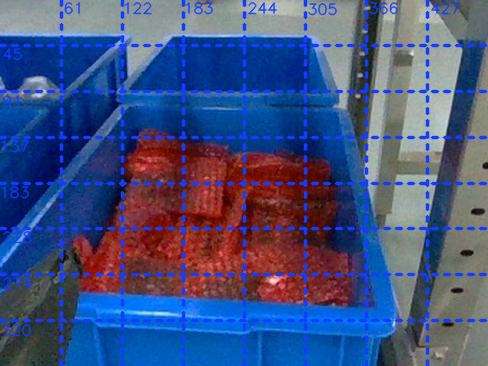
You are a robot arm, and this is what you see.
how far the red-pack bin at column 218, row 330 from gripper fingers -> 0.367m
